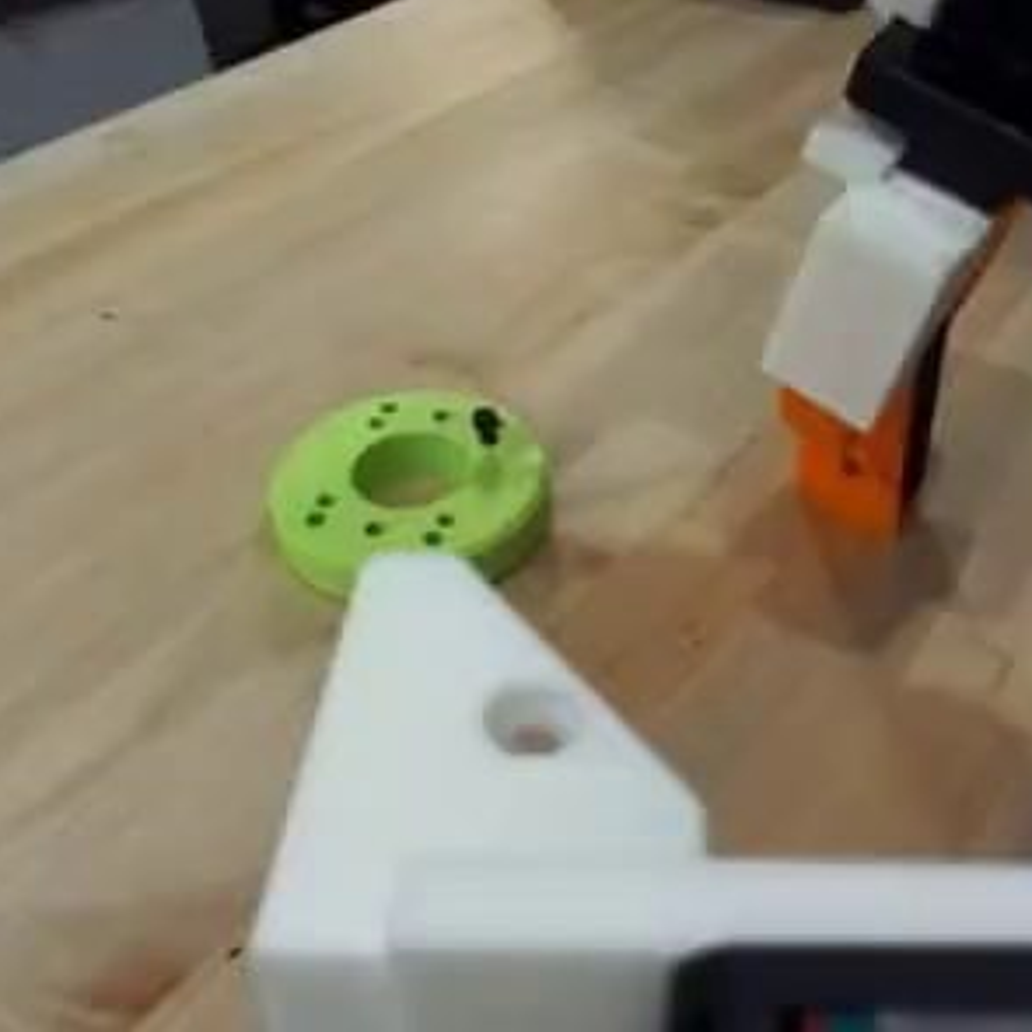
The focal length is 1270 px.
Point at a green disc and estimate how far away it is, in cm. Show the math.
Location: (414, 474)
Edge pixels: (272, 502), (547, 476)
Span in the image = √((547 - 272)² + (502 - 476)²) = 276 px
Physical span ≈ 8.7 cm
Depth = focal length · physical span / span in the image = 1270 · 8.7 / 276 = 40.0 cm
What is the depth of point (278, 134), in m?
0.65
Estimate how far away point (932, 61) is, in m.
0.29
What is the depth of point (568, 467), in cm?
44.8
